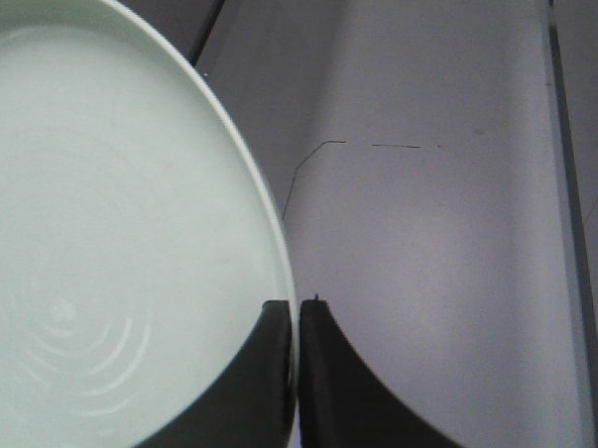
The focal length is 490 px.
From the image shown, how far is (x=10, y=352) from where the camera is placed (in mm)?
173

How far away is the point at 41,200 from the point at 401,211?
1.246 meters

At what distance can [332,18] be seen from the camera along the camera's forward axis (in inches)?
74.93

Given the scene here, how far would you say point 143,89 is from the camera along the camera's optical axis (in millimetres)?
145

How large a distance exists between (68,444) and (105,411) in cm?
1.9

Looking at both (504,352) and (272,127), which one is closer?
(504,352)

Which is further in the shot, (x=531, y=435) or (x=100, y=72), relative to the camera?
(x=531, y=435)

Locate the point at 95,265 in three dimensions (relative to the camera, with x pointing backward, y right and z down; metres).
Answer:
(-0.161, -0.066, 0.013)

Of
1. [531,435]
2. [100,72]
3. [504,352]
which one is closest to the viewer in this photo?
[100,72]

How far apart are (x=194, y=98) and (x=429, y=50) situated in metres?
1.734

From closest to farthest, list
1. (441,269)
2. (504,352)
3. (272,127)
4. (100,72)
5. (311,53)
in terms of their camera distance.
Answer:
(100,72) < (504,352) < (441,269) < (272,127) < (311,53)

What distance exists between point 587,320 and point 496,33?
3.466 feet

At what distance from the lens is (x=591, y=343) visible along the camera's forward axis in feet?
3.479

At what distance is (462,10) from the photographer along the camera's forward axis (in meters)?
1.792

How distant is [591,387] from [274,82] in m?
1.310

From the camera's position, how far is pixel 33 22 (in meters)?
0.150

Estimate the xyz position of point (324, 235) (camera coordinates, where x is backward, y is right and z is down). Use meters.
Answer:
(-1.353, 0.071, 0.031)

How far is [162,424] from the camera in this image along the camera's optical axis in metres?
0.155

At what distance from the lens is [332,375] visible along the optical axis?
3.27 inches

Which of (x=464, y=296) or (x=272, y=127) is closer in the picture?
(x=464, y=296)

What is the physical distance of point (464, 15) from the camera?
5.818 feet

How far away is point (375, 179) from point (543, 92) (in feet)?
1.968

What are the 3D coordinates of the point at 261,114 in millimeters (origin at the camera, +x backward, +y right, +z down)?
(-1667, -130, -377)
